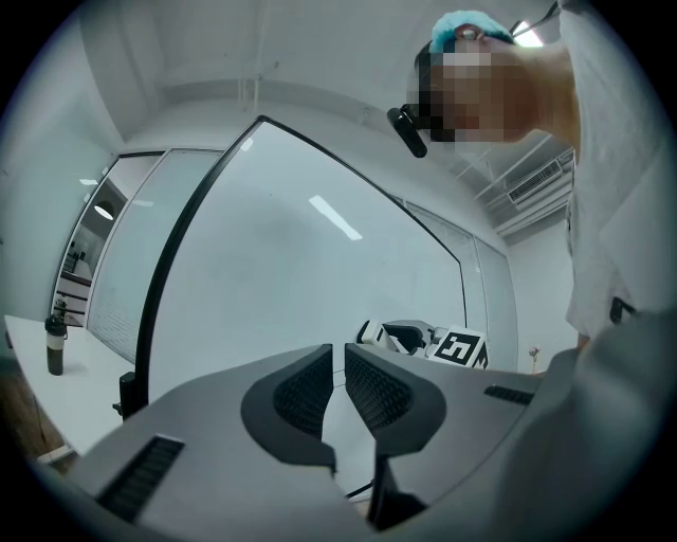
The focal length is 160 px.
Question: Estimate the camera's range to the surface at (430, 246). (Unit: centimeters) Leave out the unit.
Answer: 62.5

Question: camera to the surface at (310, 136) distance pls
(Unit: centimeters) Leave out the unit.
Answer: 125.2

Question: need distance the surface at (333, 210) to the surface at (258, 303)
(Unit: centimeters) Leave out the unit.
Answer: 24.9

